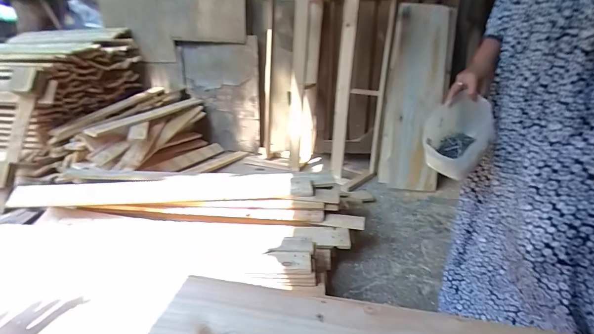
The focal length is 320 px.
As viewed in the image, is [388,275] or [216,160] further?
[216,160]

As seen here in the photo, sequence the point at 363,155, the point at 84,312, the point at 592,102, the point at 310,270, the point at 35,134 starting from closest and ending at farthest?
the point at 84,312
the point at 592,102
the point at 310,270
the point at 35,134
the point at 363,155

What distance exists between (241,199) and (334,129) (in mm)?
1491

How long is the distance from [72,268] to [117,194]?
35.0 cm

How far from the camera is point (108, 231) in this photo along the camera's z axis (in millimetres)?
1405

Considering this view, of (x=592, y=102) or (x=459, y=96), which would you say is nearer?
(x=592, y=102)

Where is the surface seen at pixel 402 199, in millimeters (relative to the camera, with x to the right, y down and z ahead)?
(689, 212, 2127)

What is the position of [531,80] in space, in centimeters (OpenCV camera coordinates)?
(54.3, -20.0, 75.0)

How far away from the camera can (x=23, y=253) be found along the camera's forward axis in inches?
52.74

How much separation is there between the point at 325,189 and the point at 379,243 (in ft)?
1.20

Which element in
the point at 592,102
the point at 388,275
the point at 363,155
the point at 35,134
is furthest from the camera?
the point at 363,155

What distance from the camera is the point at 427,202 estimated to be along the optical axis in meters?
2.12

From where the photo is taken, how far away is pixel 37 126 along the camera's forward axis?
2065 millimetres

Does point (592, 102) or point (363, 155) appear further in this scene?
point (363, 155)

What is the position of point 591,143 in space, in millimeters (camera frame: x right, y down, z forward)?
(593, -47, 652)

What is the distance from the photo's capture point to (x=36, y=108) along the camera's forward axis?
2.05 m

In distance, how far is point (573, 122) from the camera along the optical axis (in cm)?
66.5

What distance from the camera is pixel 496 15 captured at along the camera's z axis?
950mm

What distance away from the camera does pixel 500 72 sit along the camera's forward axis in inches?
34.99

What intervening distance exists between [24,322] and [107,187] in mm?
1076

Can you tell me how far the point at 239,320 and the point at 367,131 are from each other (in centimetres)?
234.6

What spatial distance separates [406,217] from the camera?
1.85 meters

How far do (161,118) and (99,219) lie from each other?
144.3cm
